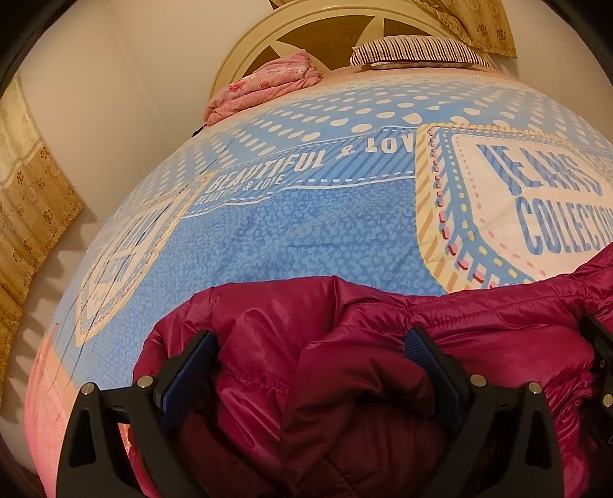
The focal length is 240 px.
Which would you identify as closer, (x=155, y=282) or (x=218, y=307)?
(x=218, y=307)

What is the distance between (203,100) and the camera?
1259mm

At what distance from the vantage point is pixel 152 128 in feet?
4.446

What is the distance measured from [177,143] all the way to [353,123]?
6.220 feet

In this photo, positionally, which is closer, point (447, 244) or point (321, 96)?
point (447, 244)

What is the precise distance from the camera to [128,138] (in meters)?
1.163

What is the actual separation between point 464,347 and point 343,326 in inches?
2.28

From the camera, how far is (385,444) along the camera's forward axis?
6.7cm

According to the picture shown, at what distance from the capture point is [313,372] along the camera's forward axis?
0.077 metres

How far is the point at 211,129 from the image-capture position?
795 millimetres

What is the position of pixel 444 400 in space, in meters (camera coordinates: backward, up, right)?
(-0.062, -0.048, 0.047)

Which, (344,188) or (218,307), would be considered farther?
(344,188)

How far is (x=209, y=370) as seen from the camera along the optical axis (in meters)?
0.092

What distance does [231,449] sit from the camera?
0.071 meters

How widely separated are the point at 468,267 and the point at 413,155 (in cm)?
13.9

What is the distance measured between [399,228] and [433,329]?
0.075 metres

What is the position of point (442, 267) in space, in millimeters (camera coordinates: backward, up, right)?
(-119, -2, 76)
